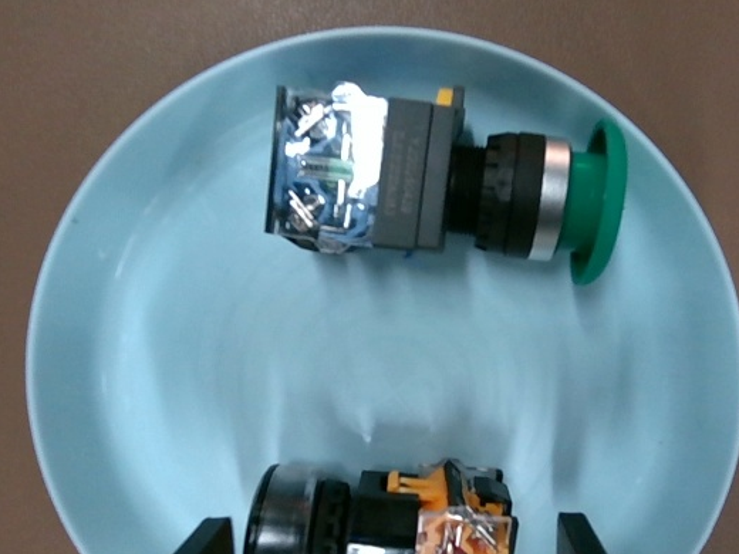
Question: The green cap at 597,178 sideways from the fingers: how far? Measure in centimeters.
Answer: right 4.7 cm

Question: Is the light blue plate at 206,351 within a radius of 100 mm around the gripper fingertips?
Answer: yes

